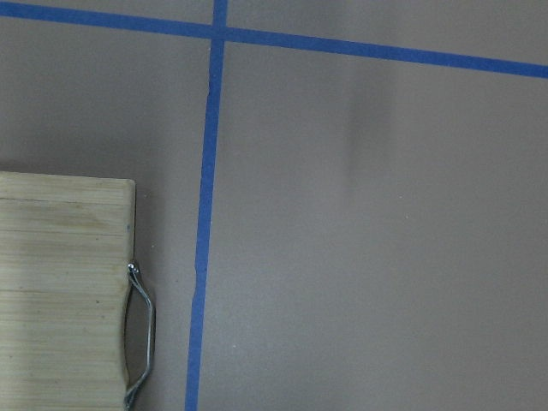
### what's the real distance the metal handle located at (x=151, y=330) to the spot at pixel (x=135, y=83)
(in centimetres) Round it.
Around 19 cm.

### If you stretched a string from the spot at pixel (x=62, y=236) straight to the spot at pixel (x=29, y=341), how long would it be in centimetres? Round it.
Around 8 cm.

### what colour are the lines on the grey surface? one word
blue

### I want to know how far the metal handle located at (x=151, y=330) is from the camera. (in centimetres) Round it.
Around 31 cm.

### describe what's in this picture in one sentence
a pale wooden board-like object with a metal handle sits at the left on a grey surface marked with crossing lines of tape or paint.

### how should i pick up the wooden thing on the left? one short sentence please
grip it by the handle on its right side and lift it steadily.

### Of the two, the spot at pixel (x=62, y=236) and the spot at pixel (x=491, y=348), which one is farther back?
The spot at pixel (x=491, y=348).

